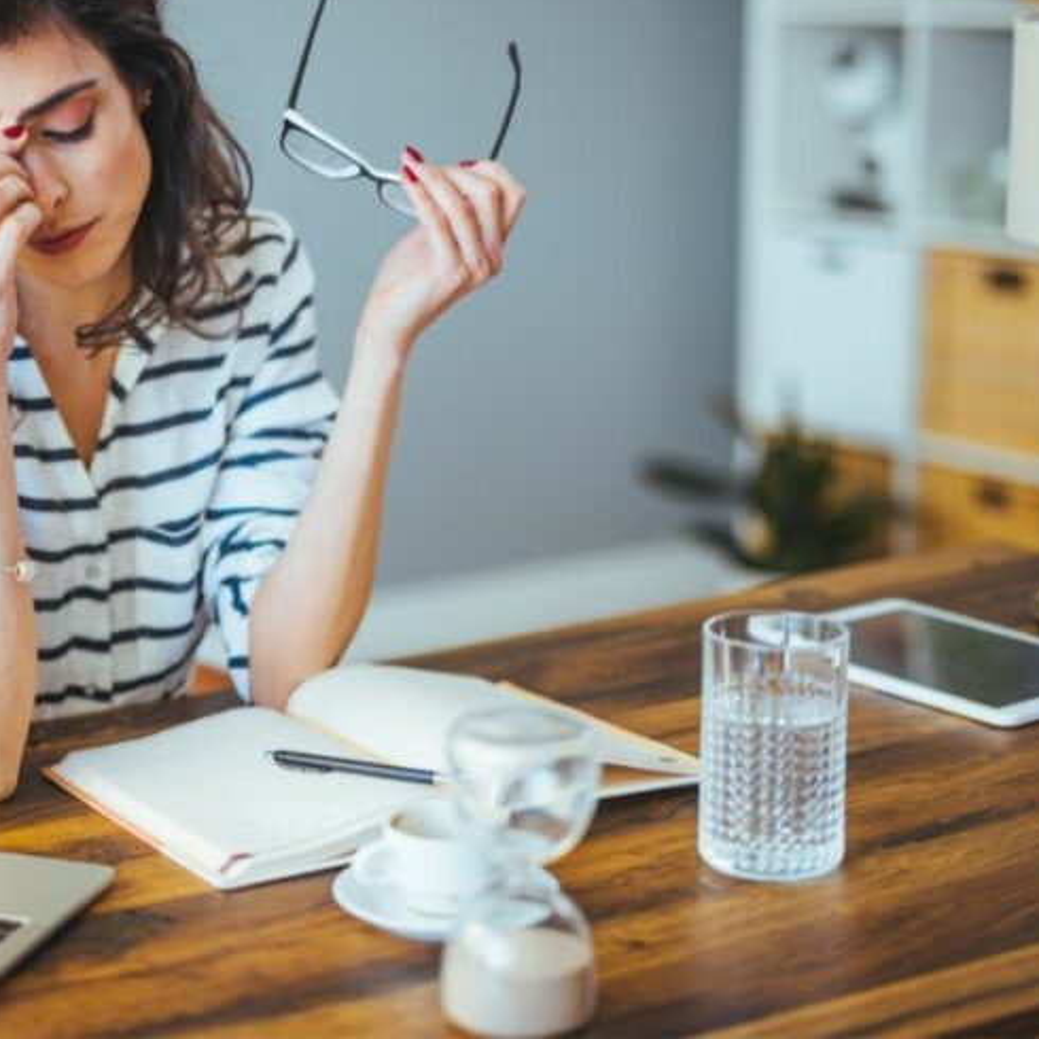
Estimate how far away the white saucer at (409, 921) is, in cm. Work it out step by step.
Edge pixels: (360, 850), (533, 917)
True span parallel to the image plane ~ 10.8 cm
Apparent span = sqrt((533 - 360)**2 + (917 - 850)**2) = 186 px
Focal length ~ 2120 px
Depth = focal length * true span / apparent span = 2120 * 10.8 / 186 = 123.1 cm
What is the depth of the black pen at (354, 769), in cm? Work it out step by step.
Edge pixels: (270, 757), (439, 778)
True span parallel to the image plane ~ 11.5 cm
Apparent span = sqrt((439 - 270)**2 + (778 - 757)**2) = 170 px
Depth = focal length * true span / apparent span = 2120 * 11.5 / 170 = 143.4 cm
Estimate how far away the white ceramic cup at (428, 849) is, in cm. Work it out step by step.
Edge pixels: (435, 798), (435, 914)
True span parallel to the image plane ~ 6.6 cm
Apparent span = 914 - 798 = 116 px
Depth = focal length * true span / apparent span = 2120 * 6.6 / 116 = 120.6 cm
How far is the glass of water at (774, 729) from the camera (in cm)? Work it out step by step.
Edge pixels: (776, 610), (770, 883)
True span parallel to the image plane ~ 16.8 cm
Apparent span = sqrt((776 - 770)**2 + (883 - 610)**2) = 273 px
Depth = focal length * true span / apparent span = 2120 * 16.8 / 273 = 130.5 cm
